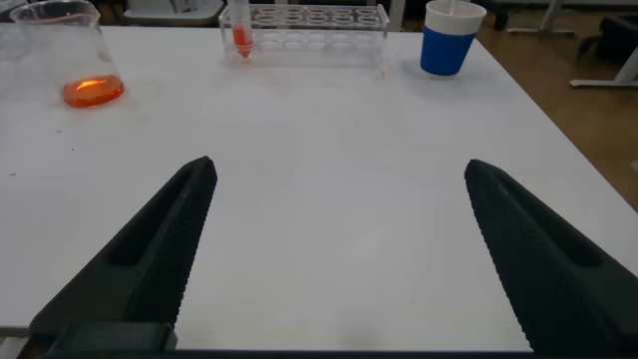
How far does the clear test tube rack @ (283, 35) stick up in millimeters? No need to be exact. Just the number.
66

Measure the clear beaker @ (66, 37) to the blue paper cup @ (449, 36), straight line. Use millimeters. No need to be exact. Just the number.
469

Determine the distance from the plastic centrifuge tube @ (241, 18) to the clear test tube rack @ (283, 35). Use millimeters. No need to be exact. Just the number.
67

